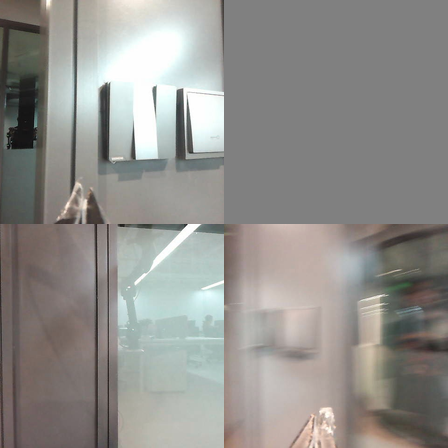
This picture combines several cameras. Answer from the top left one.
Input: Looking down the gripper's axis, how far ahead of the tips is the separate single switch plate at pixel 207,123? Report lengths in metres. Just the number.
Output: 0.170
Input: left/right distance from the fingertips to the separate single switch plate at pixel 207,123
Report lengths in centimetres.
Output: right: 14.1
